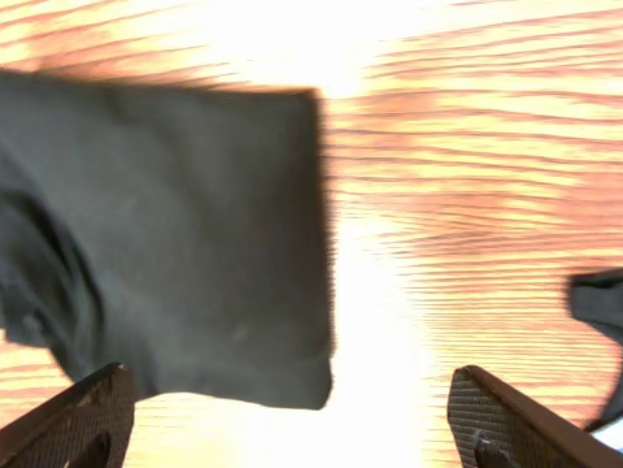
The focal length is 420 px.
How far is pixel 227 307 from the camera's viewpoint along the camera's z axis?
0.810 ft

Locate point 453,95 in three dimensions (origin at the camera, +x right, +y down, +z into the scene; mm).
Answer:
(60, -59, 182)

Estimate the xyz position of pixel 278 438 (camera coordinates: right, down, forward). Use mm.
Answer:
(-23, 142, 291)

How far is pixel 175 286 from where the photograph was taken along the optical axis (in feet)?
0.81

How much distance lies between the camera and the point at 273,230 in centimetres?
22.1

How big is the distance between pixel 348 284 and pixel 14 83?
0.20m

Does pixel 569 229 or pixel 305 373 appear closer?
pixel 569 229

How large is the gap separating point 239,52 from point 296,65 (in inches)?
1.03

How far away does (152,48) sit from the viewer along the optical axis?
188mm

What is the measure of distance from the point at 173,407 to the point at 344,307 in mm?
152

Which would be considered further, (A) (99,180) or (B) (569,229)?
(A) (99,180)

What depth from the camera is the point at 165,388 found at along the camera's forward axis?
0.932ft

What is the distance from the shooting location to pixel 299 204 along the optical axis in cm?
21.3

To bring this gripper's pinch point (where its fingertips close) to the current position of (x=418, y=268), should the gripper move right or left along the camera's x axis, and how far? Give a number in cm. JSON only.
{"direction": "right", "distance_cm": 6.0}

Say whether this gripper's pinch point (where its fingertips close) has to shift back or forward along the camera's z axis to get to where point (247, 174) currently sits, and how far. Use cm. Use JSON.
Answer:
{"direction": "forward", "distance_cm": 11.4}

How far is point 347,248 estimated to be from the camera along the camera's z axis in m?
0.22

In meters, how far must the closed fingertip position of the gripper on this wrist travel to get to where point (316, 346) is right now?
0.16

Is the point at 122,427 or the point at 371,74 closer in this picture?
the point at 122,427

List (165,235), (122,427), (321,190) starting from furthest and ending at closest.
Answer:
(165,235)
(321,190)
(122,427)

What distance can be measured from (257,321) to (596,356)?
184mm

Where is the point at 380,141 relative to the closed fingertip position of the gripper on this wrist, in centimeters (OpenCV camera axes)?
(3.6, -7.7, 9.9)

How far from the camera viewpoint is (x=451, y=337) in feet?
0.77

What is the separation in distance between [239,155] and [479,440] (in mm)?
160

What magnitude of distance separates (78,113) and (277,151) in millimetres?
101

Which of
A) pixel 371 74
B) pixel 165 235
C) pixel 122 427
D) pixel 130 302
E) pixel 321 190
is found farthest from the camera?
pixel 130 302

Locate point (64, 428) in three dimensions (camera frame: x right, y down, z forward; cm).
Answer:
(-4.0, 3.1, 6.6)

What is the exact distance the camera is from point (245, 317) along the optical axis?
248mm
